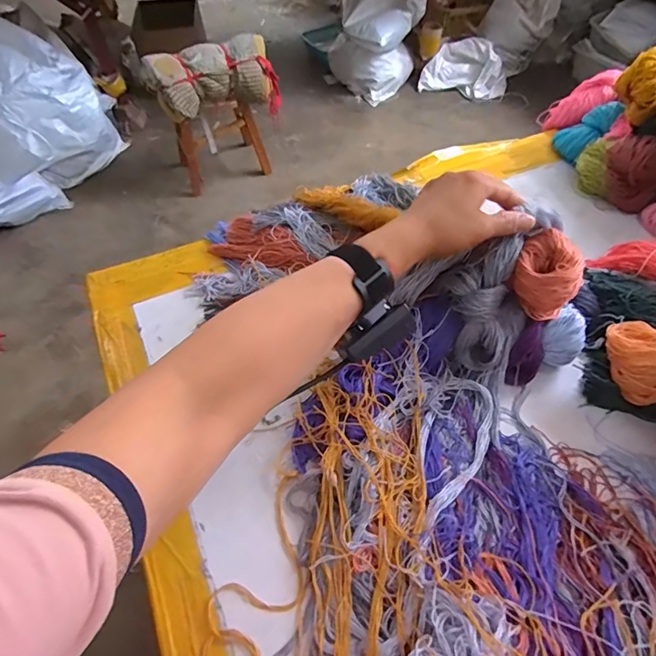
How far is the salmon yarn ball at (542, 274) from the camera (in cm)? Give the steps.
Edges: (576, 246), (521, 307)
Physical size ~ 8.1 cm
Size in the image = sqrt((576 - 521)**2 + (307 - 246)**2) = 82 px
Focal length ~ 450 px
Distance from the camera = focal length * physical size / size in the image = 450 * 8.1 / 82 = 44.5 cm
